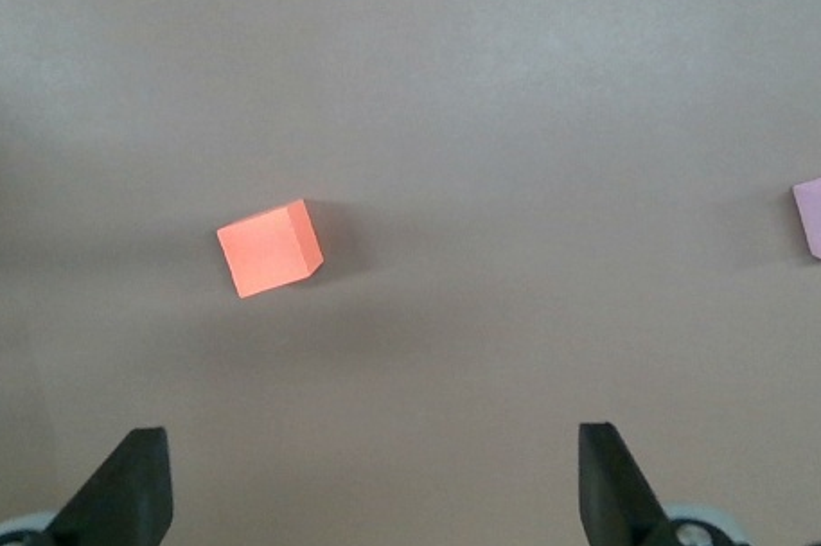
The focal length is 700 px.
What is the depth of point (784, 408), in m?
0.605
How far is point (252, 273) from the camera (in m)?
0.561
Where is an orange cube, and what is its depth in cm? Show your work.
Location: (272, 250)
Opposite edges: (228, 265), (314, 234)
Span in the image = √((314 - 228)² + (265 - 234)²) = 91 px
Real span ≈ 7.4 cm
Distance = focal length · real span / span in the image = 700 · 7.4 / 91 = 56.9 cm
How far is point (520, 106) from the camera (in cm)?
59.3
